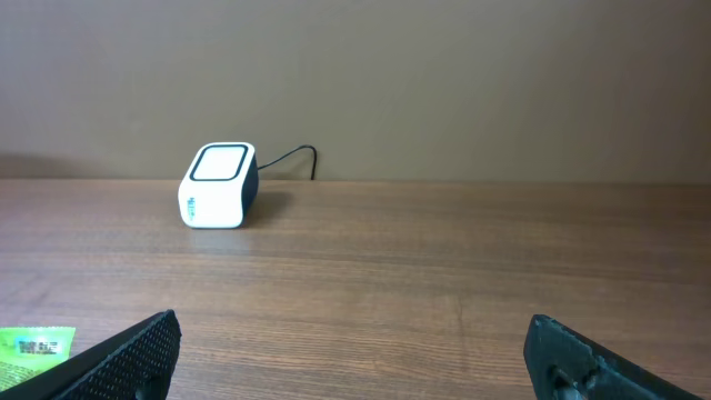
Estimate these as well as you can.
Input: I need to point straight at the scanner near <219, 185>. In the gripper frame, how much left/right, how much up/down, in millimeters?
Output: left 182 mm and down 113 mm
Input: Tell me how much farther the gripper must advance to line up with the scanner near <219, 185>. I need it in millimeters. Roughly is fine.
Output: 377 mm
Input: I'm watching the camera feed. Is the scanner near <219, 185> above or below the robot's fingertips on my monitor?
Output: above
